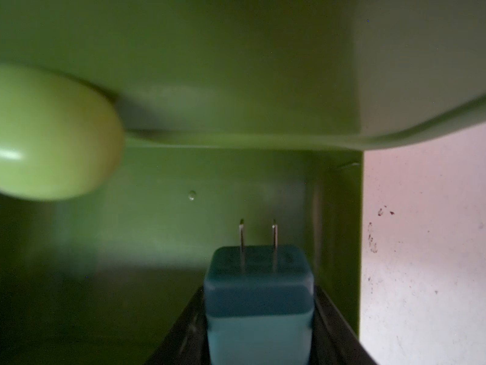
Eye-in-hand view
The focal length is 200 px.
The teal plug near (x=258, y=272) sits 3 centimetres from the gripper's fingertips.
